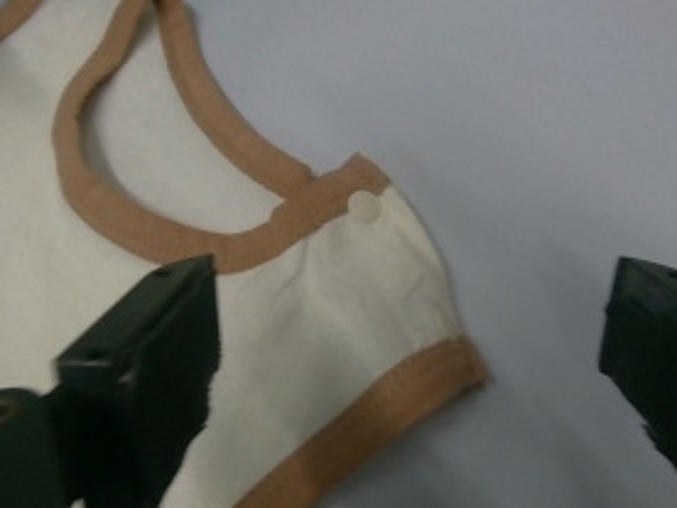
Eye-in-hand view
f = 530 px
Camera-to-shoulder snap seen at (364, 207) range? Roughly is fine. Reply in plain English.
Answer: Estimated at 145 mm.
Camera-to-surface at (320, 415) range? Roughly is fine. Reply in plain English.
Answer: Estimated at 122 mm.
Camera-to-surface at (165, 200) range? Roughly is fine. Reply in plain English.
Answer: Estimated at 156 mm.
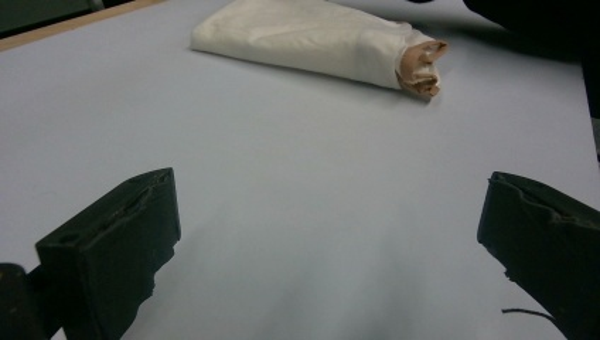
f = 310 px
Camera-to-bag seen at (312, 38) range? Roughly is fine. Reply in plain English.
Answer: Estimated at 261 mm.
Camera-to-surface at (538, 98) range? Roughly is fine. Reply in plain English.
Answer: Estimated at 261 mm.
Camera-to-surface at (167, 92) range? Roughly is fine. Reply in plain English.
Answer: Estimated at 246 mm.
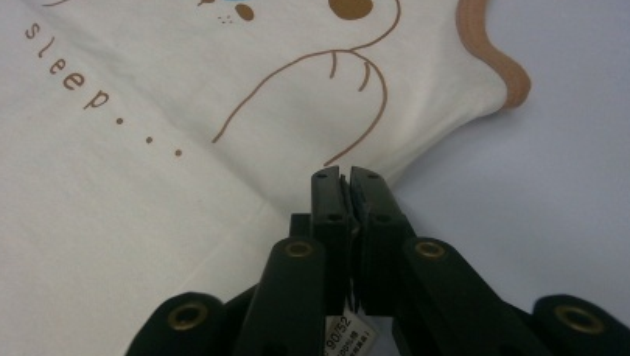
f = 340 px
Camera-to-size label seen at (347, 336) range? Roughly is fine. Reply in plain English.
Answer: Estimated at 82 mm.
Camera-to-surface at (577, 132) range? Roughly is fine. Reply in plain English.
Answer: Estimated at 128 mm.
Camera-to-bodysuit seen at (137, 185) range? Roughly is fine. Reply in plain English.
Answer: Estimated at 115 mm.
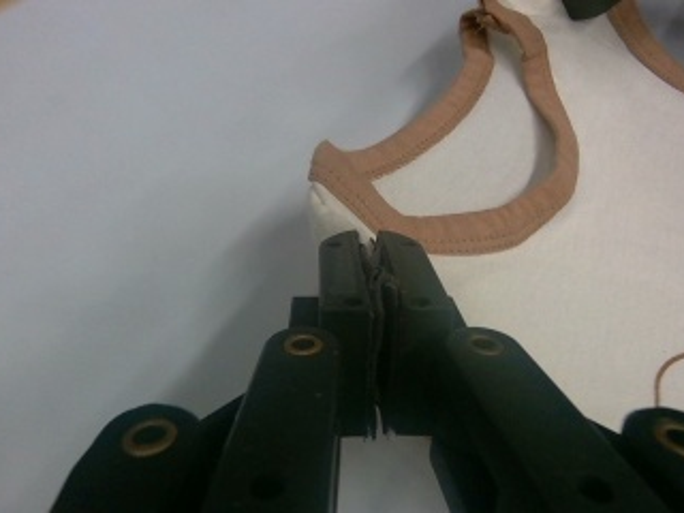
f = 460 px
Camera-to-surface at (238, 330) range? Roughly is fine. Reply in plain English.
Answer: Estimated at 140 mm.
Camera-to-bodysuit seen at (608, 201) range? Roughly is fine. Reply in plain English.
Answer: Estimated at 179 mm.
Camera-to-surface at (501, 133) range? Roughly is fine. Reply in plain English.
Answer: Estimated at 191 mm.
